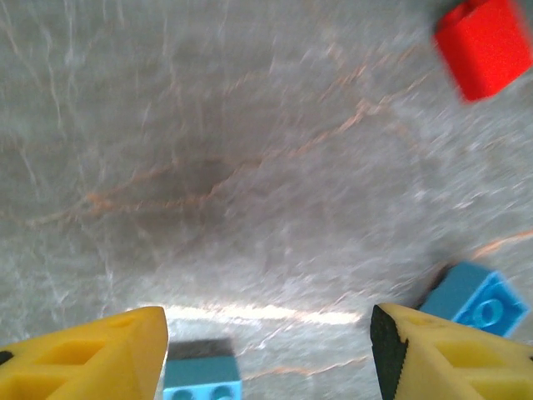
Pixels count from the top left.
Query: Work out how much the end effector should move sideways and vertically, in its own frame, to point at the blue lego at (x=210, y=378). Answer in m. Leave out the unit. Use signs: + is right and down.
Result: (-0.023, 0.054)
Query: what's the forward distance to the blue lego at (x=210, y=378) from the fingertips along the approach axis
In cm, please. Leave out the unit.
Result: 2.0
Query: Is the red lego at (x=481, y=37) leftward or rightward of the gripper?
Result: right
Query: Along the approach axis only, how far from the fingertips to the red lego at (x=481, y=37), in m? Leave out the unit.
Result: 0.097
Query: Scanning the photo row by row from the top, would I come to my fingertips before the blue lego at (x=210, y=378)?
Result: yes
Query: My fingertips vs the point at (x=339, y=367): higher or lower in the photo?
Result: higher
